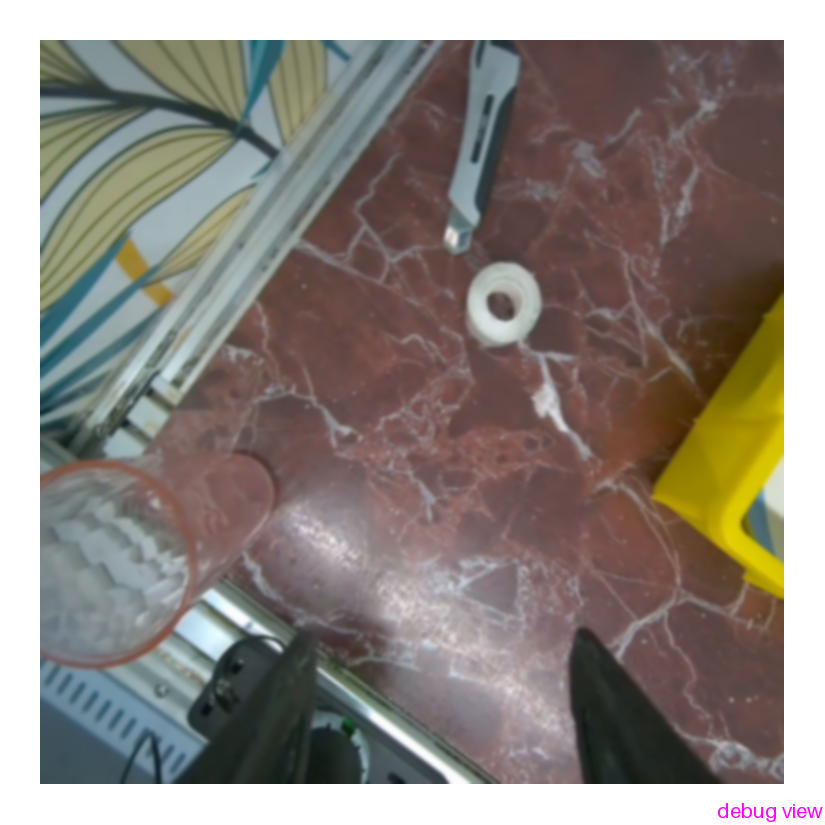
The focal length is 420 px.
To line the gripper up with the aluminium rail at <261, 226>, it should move 15.0 centimeters left and 5.9 centimeters up.
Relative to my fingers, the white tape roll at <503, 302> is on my right.
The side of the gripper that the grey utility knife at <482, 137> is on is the right.
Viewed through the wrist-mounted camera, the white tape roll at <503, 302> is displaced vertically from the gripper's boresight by 1.2 centimeters up.
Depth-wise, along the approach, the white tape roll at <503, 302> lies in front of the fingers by 26.7 centimeters.
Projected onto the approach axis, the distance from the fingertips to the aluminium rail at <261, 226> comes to 32.3 centimeters.
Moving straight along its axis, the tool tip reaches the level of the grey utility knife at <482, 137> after 30.0 centimeters.
